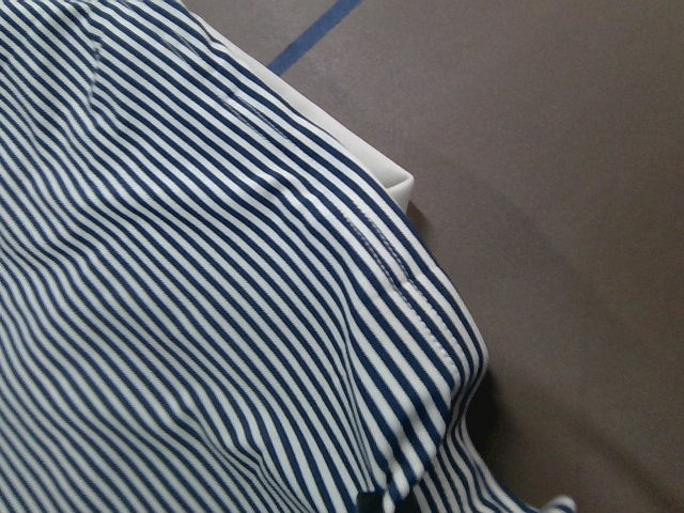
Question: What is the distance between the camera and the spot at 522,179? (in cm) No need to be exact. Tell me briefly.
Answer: From where the picture was taken, the spot at 522,179 is about 22cm away.

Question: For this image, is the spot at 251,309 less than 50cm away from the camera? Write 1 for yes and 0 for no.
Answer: 1

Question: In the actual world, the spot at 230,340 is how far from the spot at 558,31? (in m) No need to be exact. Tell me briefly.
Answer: Going straight from the spot at 230,340 to the spot at 558,31 covers 0.20m.

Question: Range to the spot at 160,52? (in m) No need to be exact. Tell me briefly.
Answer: Along the camera's viewing axis, the spot at 160,52 is 0.25m out.

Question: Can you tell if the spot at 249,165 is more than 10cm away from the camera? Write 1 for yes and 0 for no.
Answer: 1

